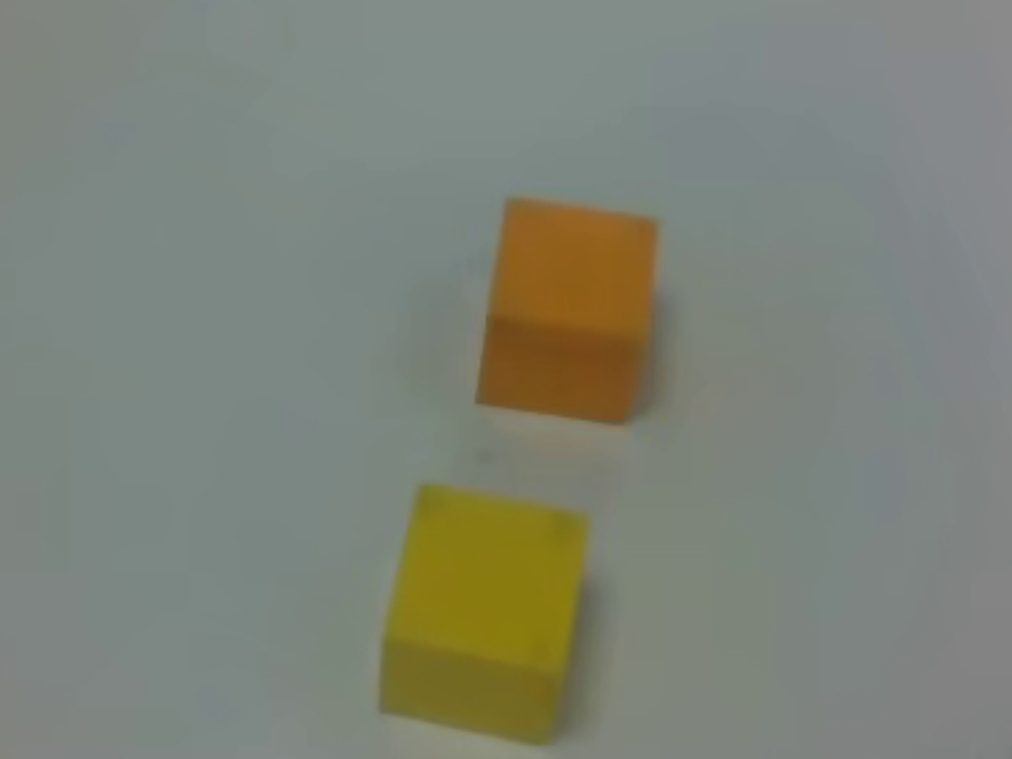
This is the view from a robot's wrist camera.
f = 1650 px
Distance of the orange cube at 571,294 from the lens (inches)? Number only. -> 16
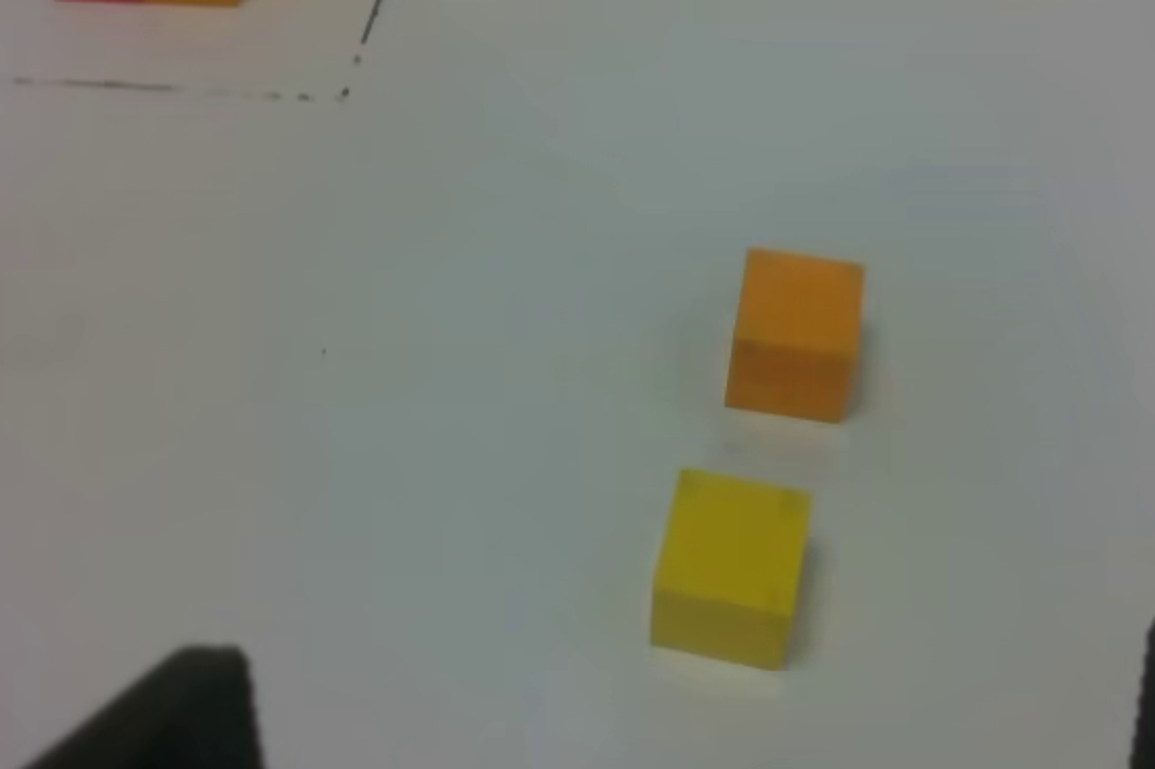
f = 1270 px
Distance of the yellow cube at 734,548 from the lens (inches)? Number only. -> 14
